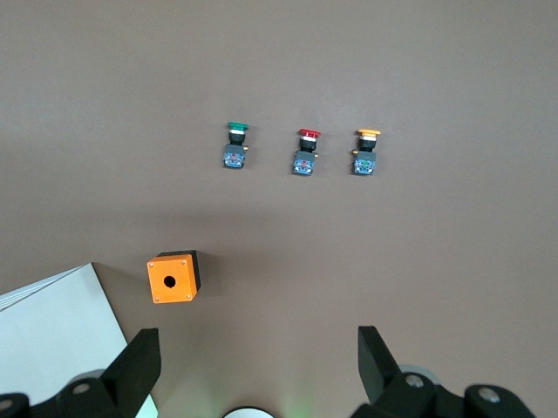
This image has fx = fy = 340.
(1) Camera distance of the orange box at 173,279? Tell me briefly.
Solution: Its depth is about 60.8 centimeters.
(2) How far does point 171,99 lie from the point of view of this shot? Tell me briefly.
Solution: 60.8 centimeters from the camera.
(3) Depth of point 143,369 from the viewer? Tell me briefly.
Solution: Roughly 13.1 centimeters.
